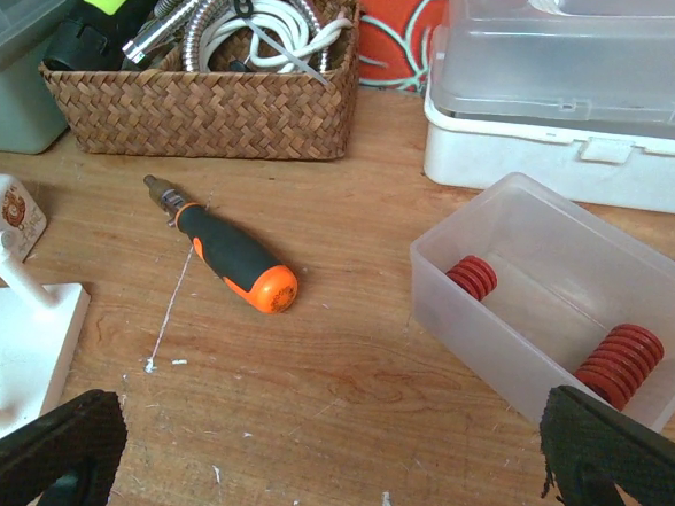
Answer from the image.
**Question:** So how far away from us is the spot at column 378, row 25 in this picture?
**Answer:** About 48.9 cm

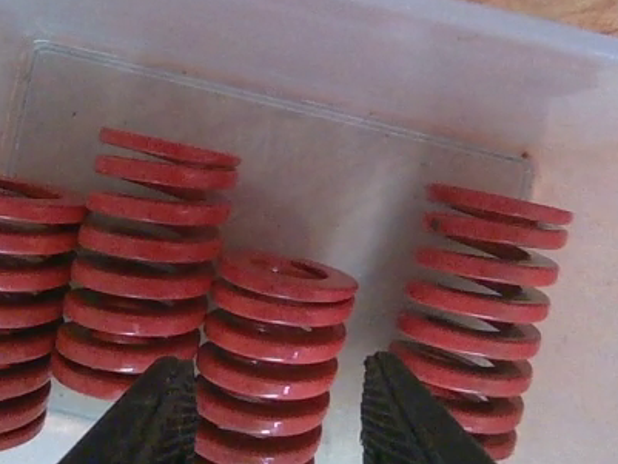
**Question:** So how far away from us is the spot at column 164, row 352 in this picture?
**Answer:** About 12.3 cm

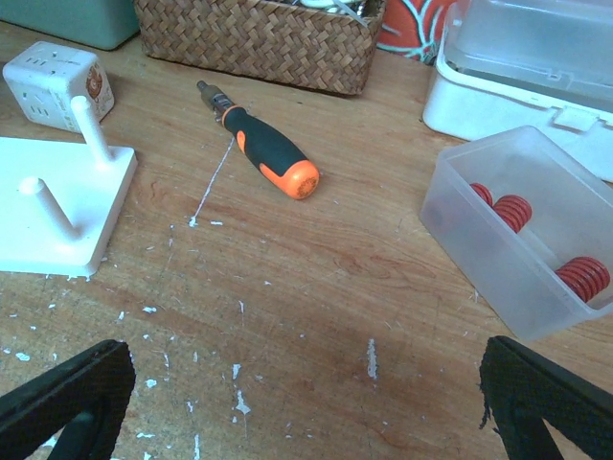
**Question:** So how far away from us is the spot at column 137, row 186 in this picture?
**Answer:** About 31.8 cm

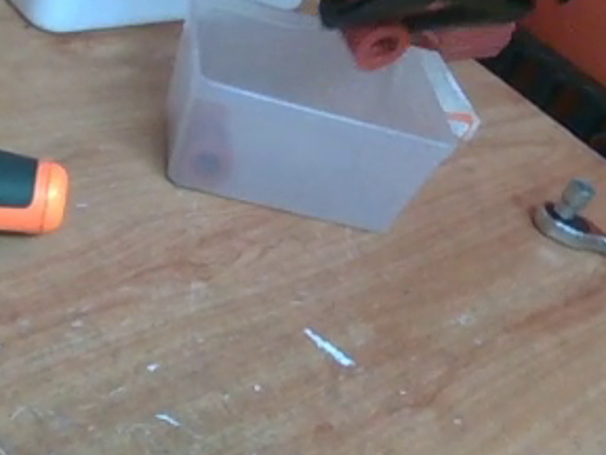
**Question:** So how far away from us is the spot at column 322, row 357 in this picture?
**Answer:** About 39.0 cm

